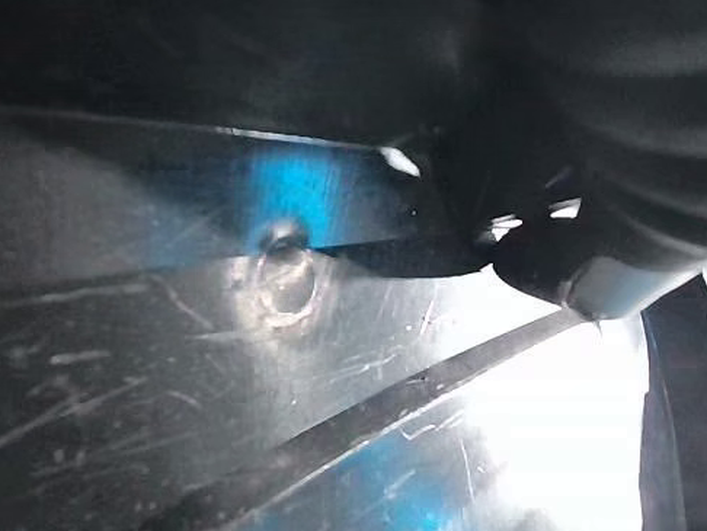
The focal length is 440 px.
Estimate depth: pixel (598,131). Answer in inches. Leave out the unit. 2.4
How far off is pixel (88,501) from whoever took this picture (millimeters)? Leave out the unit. 61
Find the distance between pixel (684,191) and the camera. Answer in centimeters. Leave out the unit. 5.9
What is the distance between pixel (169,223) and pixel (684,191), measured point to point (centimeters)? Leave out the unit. 7.6
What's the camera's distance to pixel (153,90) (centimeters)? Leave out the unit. 6.8
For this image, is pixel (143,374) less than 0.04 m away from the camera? No.
